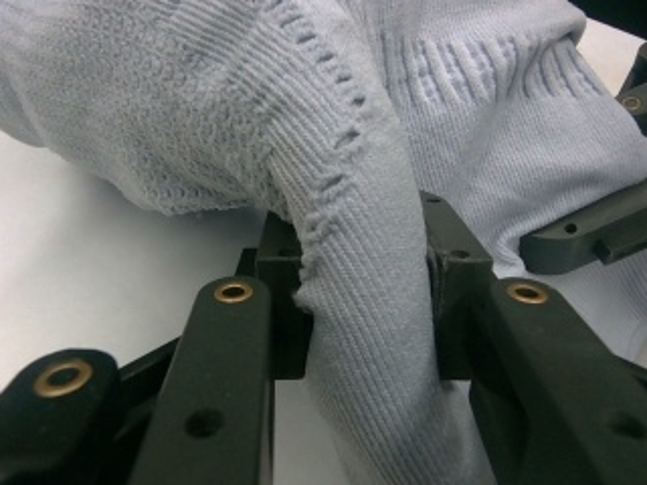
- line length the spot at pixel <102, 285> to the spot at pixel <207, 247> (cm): 4.3
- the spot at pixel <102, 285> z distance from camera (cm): 17.2
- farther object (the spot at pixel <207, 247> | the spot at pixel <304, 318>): spot at pixel <207, 247>
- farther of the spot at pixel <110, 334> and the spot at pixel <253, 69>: spot at pixel <110, 334>
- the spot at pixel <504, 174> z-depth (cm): 11.8
